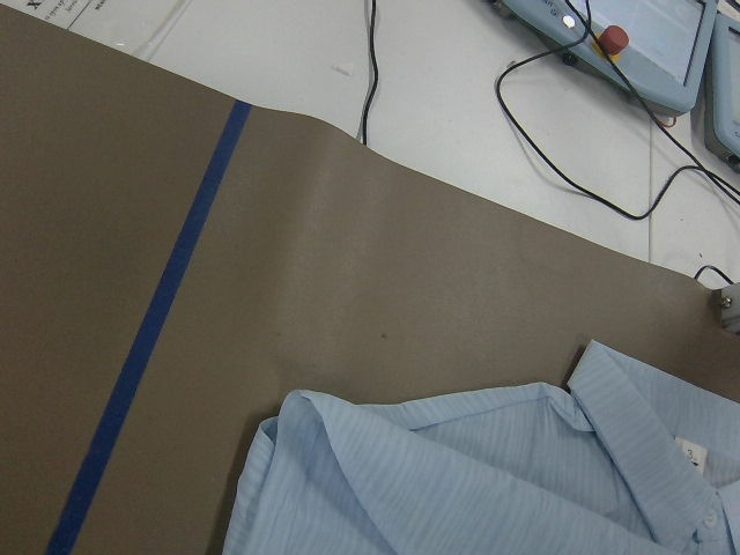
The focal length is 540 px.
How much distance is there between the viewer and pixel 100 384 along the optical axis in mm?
252

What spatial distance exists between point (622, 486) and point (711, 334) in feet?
0.467

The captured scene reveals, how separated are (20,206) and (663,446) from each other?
390 millimetres

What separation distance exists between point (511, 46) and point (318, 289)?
41.5 cm

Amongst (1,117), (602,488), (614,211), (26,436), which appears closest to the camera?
(26,436)

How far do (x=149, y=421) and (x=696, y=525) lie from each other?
326 millimetres

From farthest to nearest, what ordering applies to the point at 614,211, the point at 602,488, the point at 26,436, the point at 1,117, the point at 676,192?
1. the point at 676,192
2. the point at 614,211
3. the point at 602,488
4. the point at 1,117
5. the point at 26,436

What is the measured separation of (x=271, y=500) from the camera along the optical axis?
0.258 meters

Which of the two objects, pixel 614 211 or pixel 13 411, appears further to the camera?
pixel 614 211

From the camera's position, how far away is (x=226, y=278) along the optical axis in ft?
0.944

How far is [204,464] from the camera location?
0.254 m

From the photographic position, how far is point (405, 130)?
0.493 m

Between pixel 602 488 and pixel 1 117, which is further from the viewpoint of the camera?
pixel 602 488

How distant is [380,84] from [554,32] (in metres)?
0.209

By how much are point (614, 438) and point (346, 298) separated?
18.3 cm

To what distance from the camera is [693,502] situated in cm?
33.3

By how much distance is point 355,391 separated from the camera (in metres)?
0.291

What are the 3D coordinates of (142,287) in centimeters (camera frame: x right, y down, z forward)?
(-11.5, 0.3, 27.2)

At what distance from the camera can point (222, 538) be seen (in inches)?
9.71

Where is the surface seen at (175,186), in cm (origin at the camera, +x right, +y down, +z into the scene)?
(-10.7, -5.2, 29.6)

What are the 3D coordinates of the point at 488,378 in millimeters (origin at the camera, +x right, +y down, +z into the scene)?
(70, 58, 320)

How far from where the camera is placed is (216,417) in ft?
0.864

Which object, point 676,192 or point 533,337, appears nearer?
point 533,337
